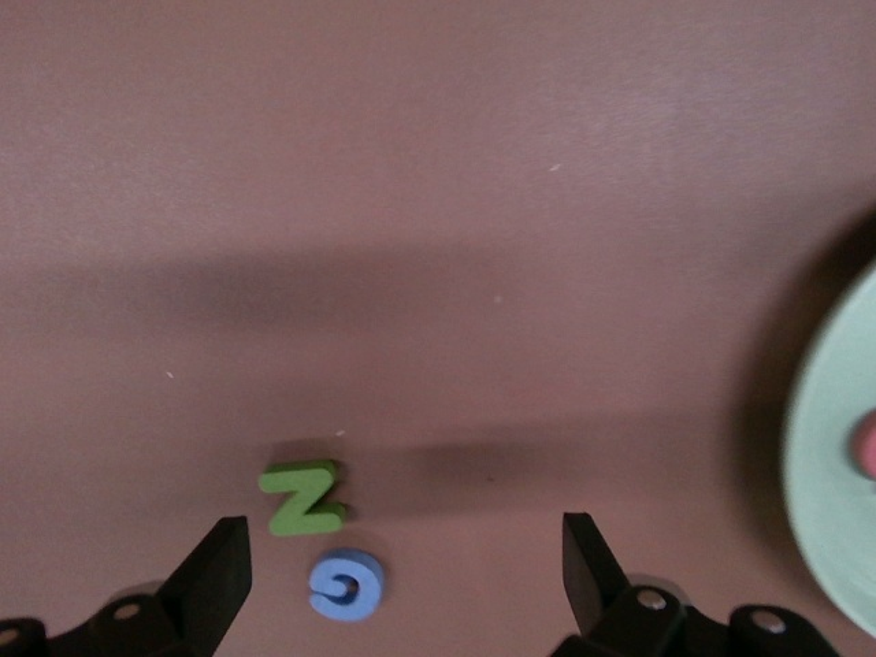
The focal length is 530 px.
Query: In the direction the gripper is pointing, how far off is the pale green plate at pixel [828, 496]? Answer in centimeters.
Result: 3.9 centimeters
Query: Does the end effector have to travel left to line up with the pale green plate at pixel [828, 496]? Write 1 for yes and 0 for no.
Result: 0
